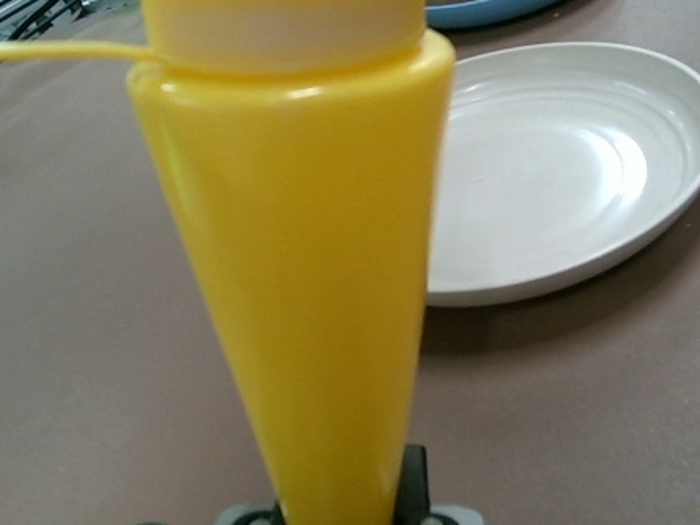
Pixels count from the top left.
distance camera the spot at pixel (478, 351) That's 8.7 in.
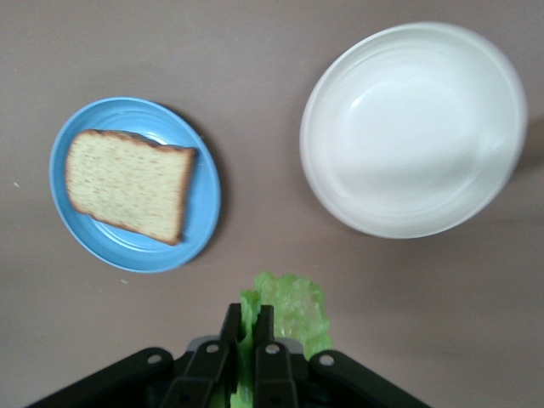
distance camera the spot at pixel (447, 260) That's 14.2 in.
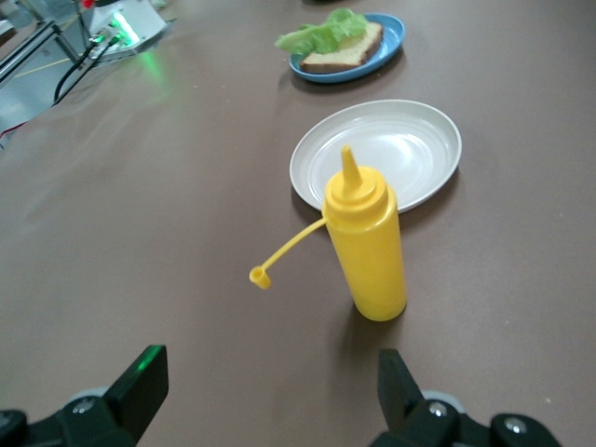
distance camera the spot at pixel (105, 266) That's 18.5 in.
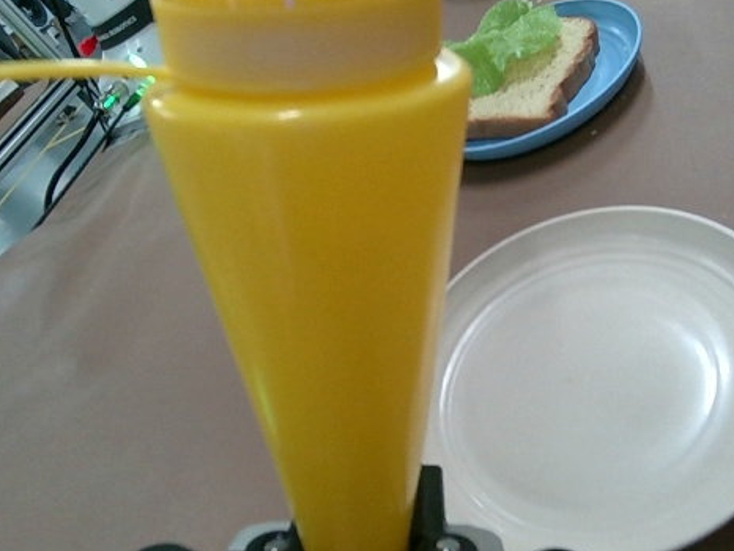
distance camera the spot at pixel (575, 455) That's 10.8 in.
